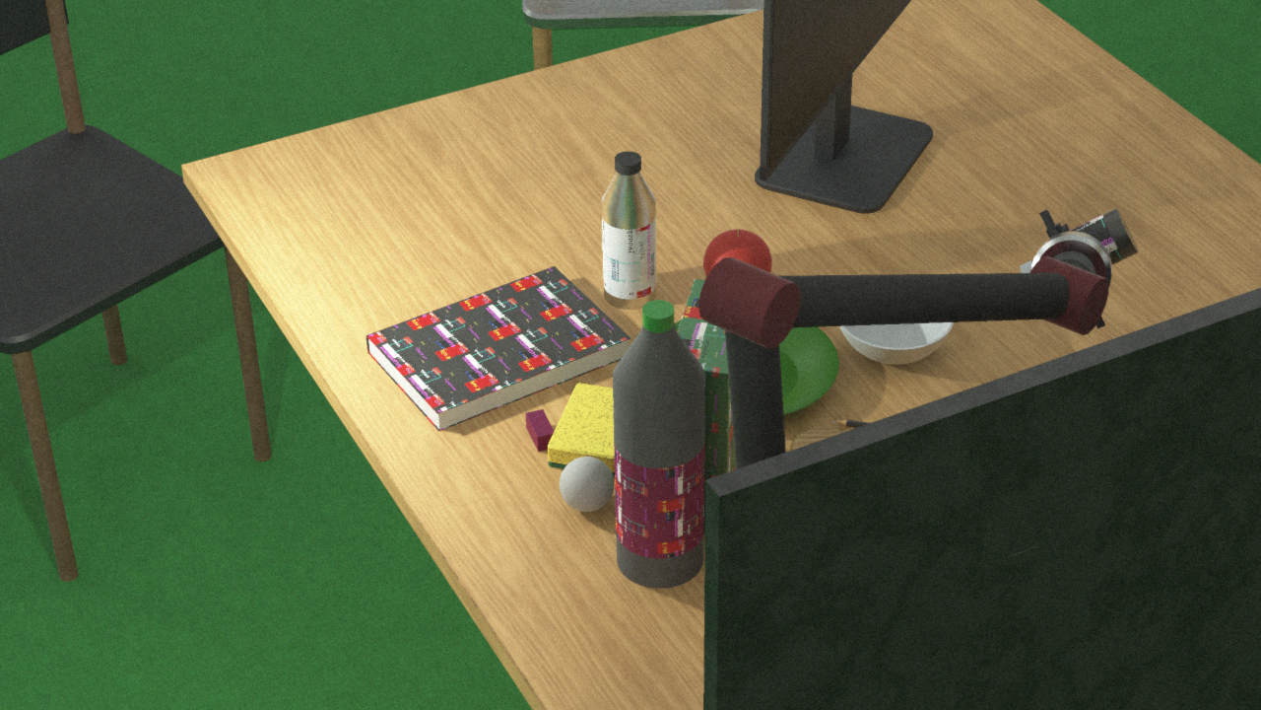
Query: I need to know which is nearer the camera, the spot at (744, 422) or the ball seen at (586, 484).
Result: The spot at (744, 422)
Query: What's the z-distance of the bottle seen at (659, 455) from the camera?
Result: 220 cm
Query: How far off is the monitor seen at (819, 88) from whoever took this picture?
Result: 275 cm
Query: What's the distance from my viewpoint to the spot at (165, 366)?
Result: 394 cm
